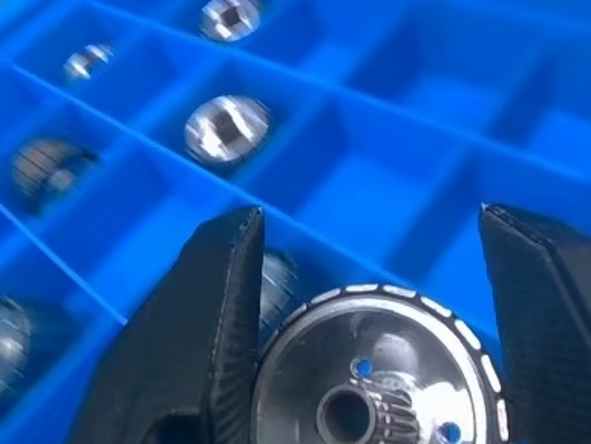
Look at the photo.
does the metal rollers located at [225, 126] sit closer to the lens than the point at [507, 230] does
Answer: No
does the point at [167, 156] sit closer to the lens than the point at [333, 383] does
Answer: No
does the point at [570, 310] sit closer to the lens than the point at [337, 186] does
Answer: Yes
